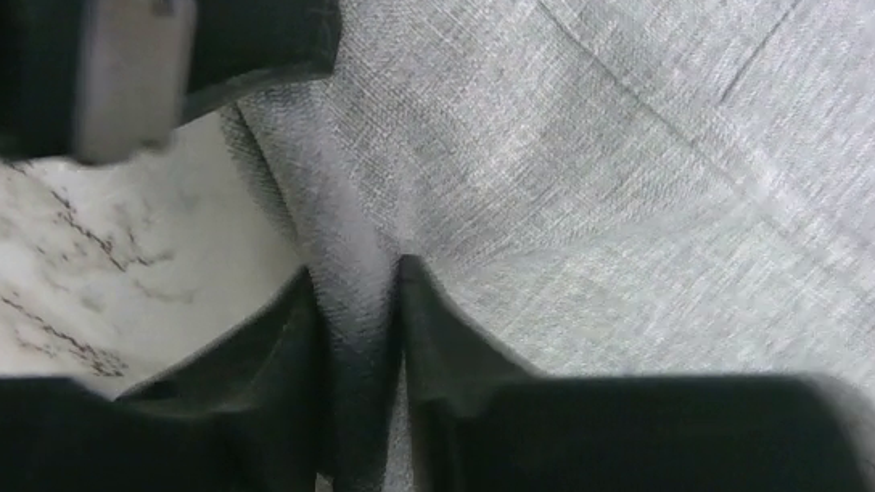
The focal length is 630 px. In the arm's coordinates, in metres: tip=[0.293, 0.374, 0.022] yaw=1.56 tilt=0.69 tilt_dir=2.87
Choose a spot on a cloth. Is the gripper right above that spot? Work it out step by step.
Cloth: at (608, 98)
Going straight down, the gripper lands at: (364, 270)
Error right in the picture ≈ 0.064 m
Error up in the picture ≈ 0.038 m
Picture right, in the arm's axes = (cos(yaw), sin(yaw)) = (cos(1.56), sin(1.56)) = (0.011, 1.000)
Picture up, in the arm's axes = (-sin(yaw), cos(yaw)) = (-1.000, 0.011)
Move = error right · picture right + error up · picture up = 0.064 · (0.011, 1.000) + 0.038 · (-1.000, 0.011) = (-0.037, 0.064) m
Target = tip + move = (0.293, 0.374) + (-0.037, 0.064) = (0.256, 0.438) m
Distance to move = √((-0.037)² + 0.064²) = 0.074 m
Lined up (within 0.02 m)? 0.074 ≥ 0.02, so no
